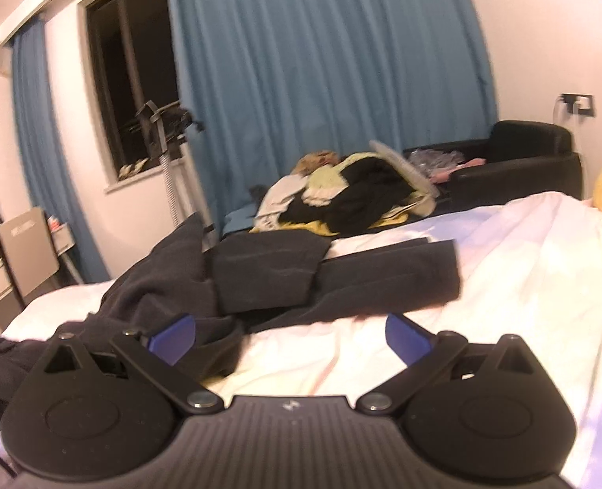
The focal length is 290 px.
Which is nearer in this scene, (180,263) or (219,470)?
(219,470)

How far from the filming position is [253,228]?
118.3cm

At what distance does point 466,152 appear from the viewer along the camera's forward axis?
133.3 centimetres

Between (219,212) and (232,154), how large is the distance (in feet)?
0.98

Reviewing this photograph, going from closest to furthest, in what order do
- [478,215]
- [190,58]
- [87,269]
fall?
[478,215] < [190,58] < [87,269]

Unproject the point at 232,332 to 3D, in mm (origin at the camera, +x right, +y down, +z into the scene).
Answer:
(-79, 103, 326)

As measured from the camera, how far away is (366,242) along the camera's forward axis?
0.52 metres

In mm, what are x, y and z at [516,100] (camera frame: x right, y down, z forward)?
(1161, -764, 1118)

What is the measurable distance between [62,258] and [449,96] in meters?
2.49

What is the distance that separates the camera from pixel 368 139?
1413mm

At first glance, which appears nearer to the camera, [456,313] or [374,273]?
[456,313]

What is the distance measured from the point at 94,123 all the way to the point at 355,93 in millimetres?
1567

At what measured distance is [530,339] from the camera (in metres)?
0.24

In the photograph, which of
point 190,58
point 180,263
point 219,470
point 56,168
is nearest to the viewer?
point 219,470

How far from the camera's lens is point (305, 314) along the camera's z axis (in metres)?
0.37

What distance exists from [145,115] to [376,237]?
3.630 ft

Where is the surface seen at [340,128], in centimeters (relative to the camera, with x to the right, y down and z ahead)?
(20.5, -58.8, 140.5)

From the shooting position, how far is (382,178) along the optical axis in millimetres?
1064

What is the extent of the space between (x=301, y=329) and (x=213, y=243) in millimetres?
1003

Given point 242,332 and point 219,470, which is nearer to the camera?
point 219,470

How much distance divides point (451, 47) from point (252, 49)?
1.08 metres

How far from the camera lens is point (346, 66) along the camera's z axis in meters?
1.27

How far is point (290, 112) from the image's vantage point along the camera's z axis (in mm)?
1364
